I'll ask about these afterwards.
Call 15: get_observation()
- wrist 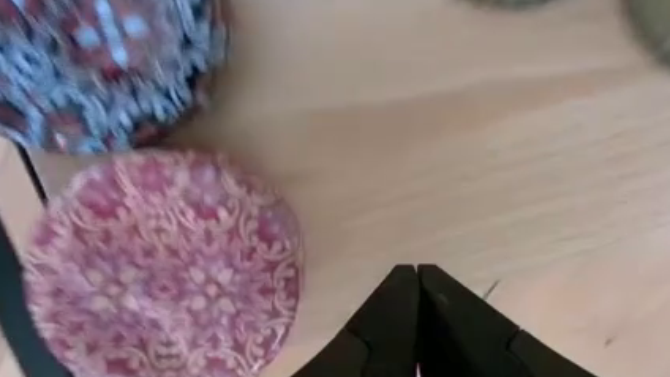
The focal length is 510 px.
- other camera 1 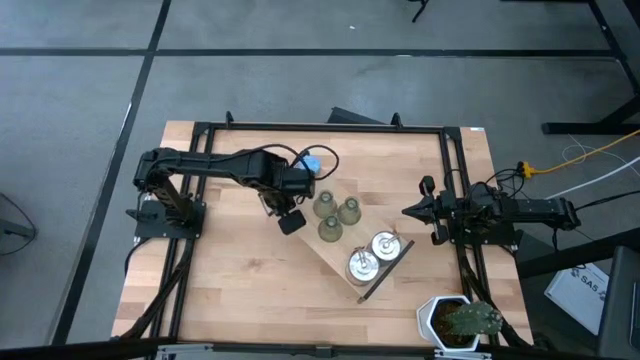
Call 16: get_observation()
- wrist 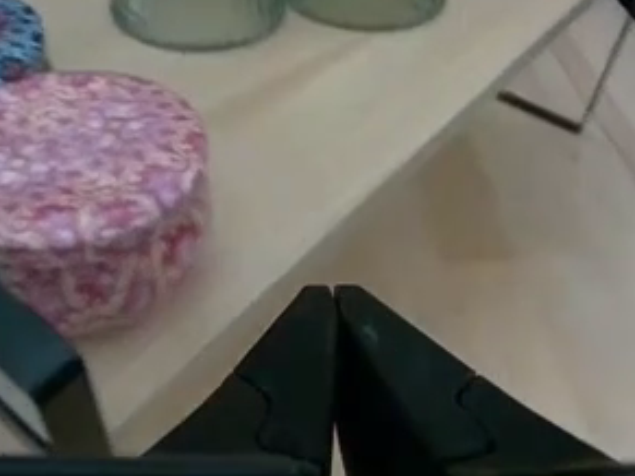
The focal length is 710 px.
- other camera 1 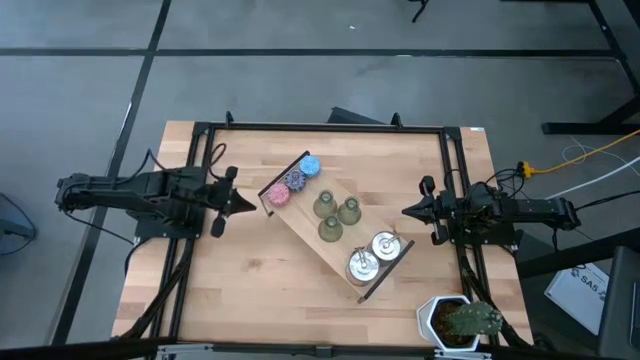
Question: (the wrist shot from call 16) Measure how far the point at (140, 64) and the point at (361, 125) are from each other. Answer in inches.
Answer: Approximately 3.1in.

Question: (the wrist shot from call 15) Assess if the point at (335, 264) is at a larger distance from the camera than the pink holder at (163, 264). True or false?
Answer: True.

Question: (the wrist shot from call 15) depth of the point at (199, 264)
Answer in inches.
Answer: Approximately 4.7in.

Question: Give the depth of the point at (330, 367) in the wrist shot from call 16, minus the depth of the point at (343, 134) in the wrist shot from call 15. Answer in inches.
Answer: -2.8in.

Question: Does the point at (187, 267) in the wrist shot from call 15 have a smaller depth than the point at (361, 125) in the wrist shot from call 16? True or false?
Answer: True.

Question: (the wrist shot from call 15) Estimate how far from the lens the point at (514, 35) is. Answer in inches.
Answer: Approximately 5.8in.

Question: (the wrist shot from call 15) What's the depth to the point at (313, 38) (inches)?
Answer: Approximately 5.7in.

